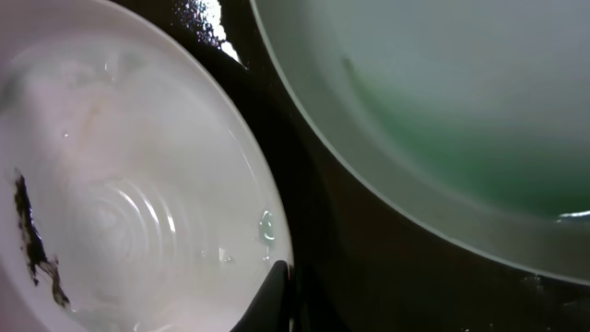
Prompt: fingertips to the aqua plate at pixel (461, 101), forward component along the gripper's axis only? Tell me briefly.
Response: 1.8 cm more.

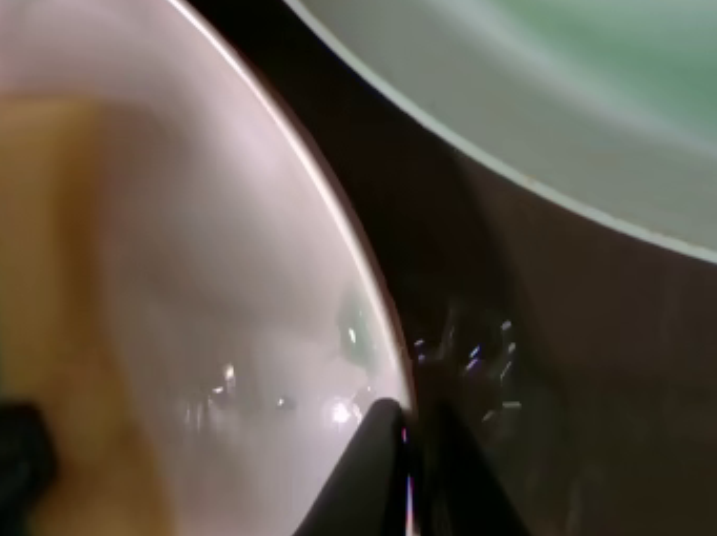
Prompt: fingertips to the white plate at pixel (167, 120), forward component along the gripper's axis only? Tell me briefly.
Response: 3.4 cm more.

